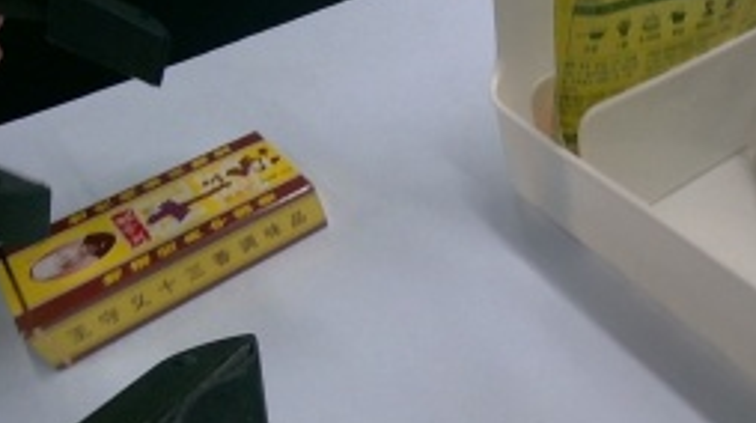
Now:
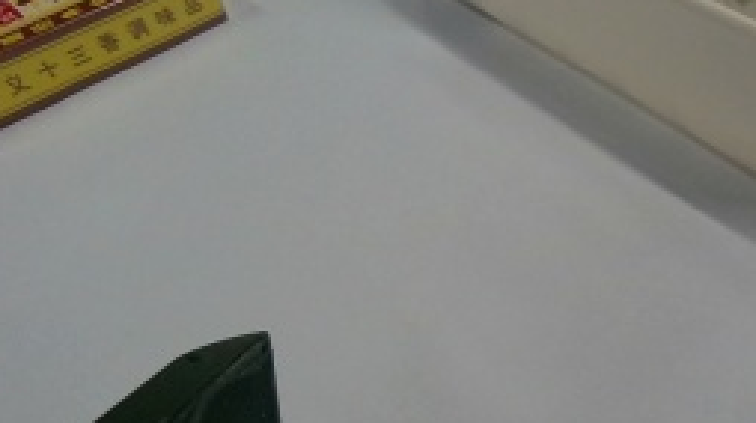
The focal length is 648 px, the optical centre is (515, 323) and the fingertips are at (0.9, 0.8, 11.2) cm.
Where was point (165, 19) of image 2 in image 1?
[272, 233]
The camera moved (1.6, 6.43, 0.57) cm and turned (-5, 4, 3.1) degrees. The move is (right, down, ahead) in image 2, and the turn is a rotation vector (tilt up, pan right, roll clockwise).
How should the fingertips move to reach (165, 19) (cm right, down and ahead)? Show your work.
Same point in image 1: (272, 233)
Lens distortion: small
Corrected for the turn = (272, 233) rotated by (5, -4, -3.1) degrees = (208, 186)
Parallax in y = 186 − 19 = 167 px
Pixels from centre = 186 − 323 = -137 px
Depth = (focal length × move down − pixels from centre × move ahead) ÷ parallax = (648 × 6.43 − (-137) × 0.57) ÷ 167 = (4166.64 − (-78.09)) ÷ 167 = 4244.73 ÷ 167 = 25.4 cm
Right of the camera ≈ -13.9 cm
Down from the camera ≈ -12.0 cm
Offset = (right, down, depth) − fingertips = (-13.9, -12.0, 25.4) − (0.9, 0.8, 11.2) = (-14.8, -12.8, 14.2) cm
Between the fingers? no
